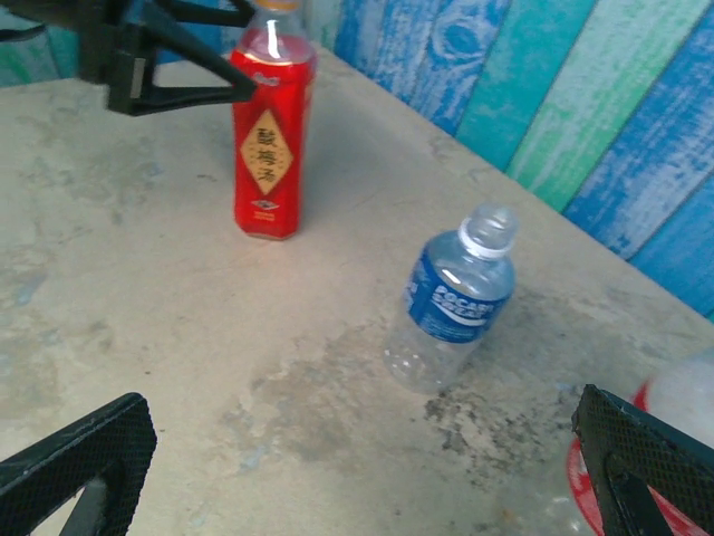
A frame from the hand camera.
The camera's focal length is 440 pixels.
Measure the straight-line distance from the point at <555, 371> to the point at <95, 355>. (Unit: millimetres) 371
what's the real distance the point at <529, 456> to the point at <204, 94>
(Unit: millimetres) 344
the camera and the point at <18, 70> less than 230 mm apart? No.
